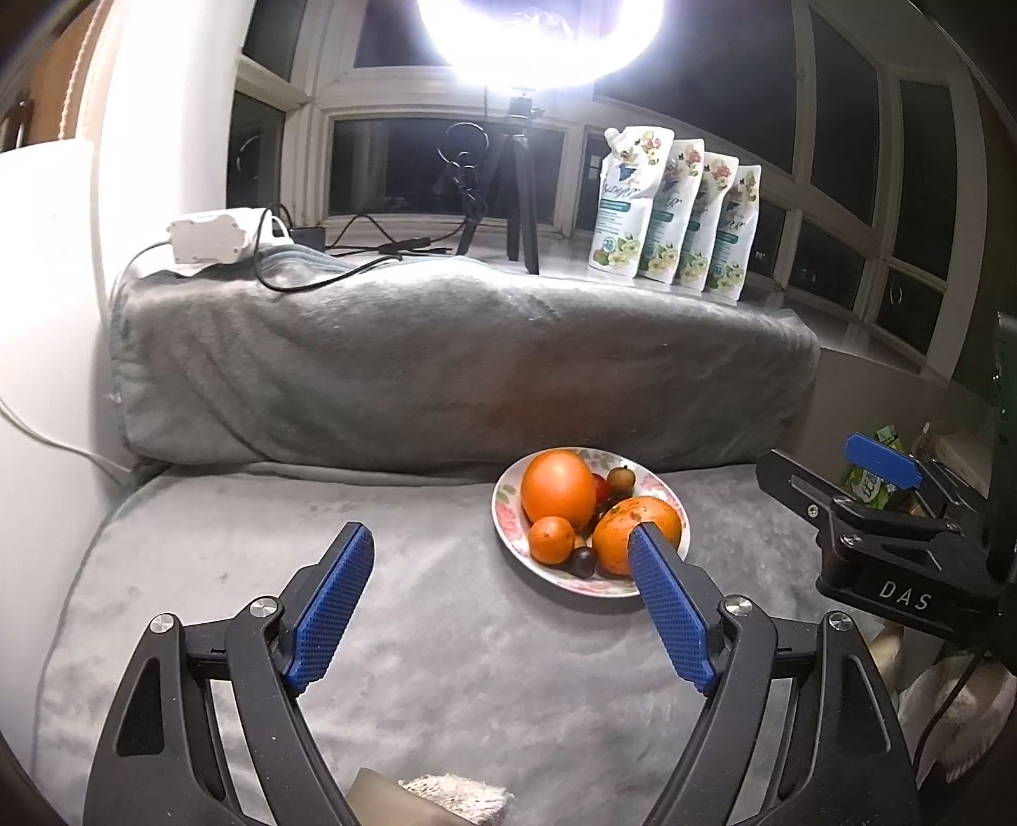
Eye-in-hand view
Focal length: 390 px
width of the small orange fruit @ column 552, row 537 in scene: 0.03m
depth of the floral plate: 0.34m
